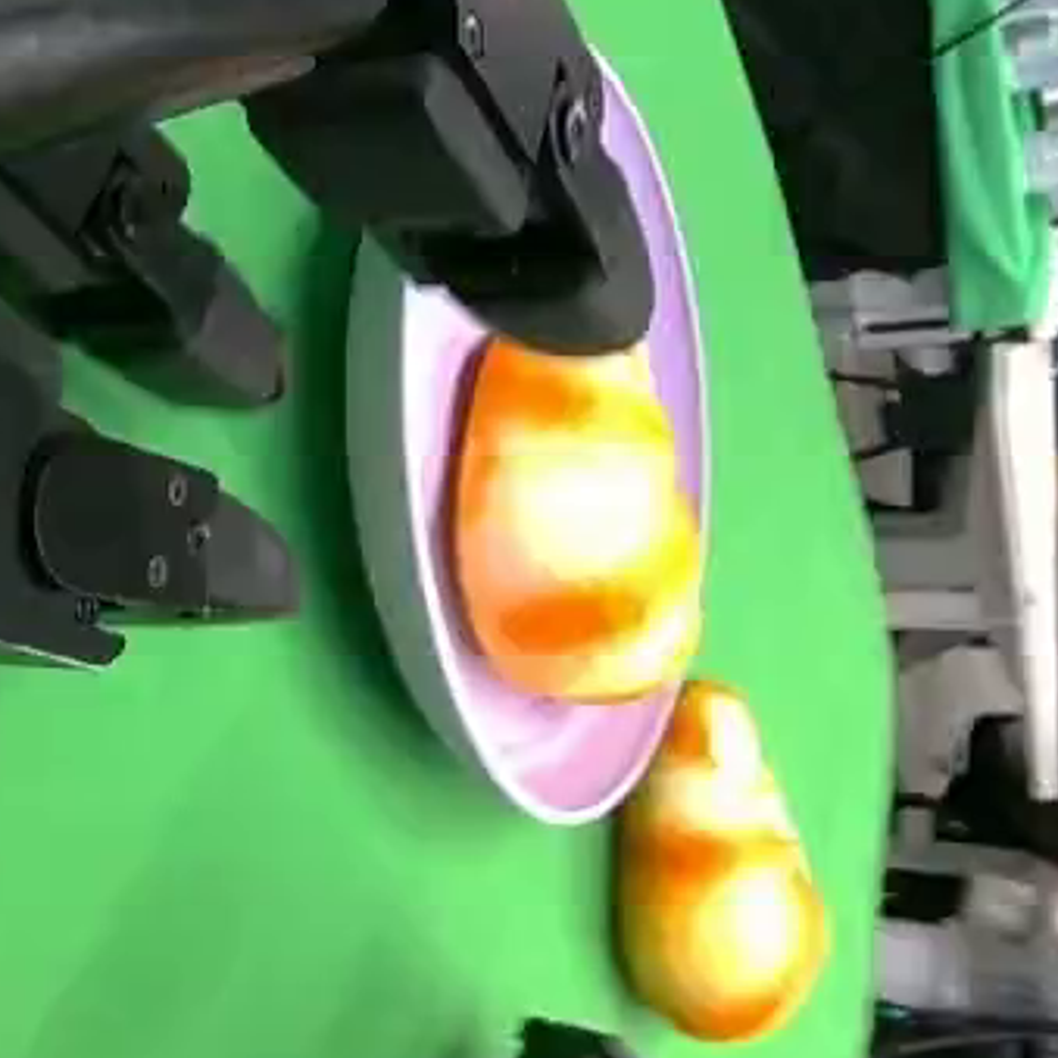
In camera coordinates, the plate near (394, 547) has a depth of 9 in.
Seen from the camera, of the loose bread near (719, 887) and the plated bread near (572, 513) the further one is the loose bread.
